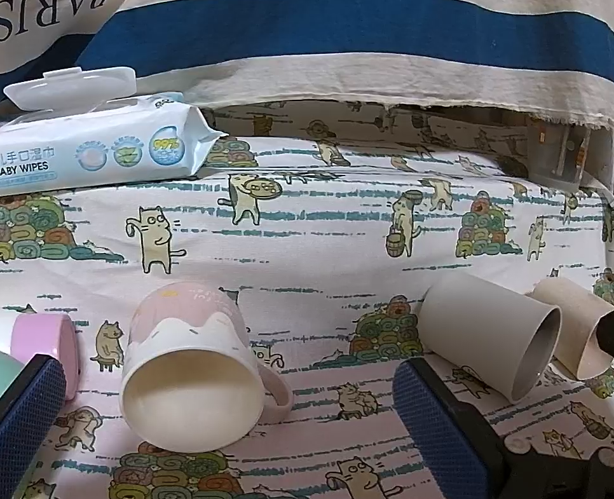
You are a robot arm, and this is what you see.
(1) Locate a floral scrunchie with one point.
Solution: can't see any floral scrunchie
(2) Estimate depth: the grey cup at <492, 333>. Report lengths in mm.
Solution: 270
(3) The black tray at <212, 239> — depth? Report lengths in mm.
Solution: no black tray in view
